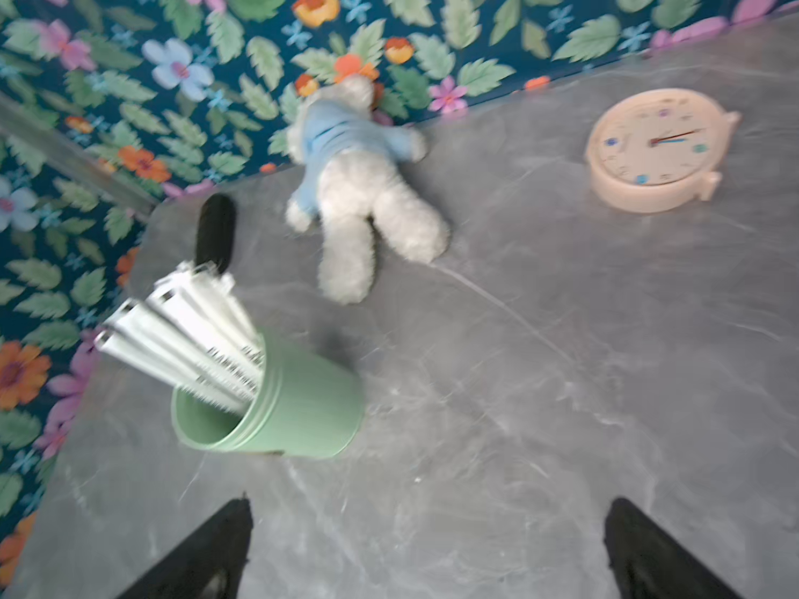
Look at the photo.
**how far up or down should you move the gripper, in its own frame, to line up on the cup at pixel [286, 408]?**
It's 121 millimetres down.

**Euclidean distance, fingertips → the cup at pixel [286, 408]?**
Estimated at 249 millimetres.

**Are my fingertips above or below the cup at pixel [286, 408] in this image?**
In the image, the fingertips are below the cup at pixel [286, 408].

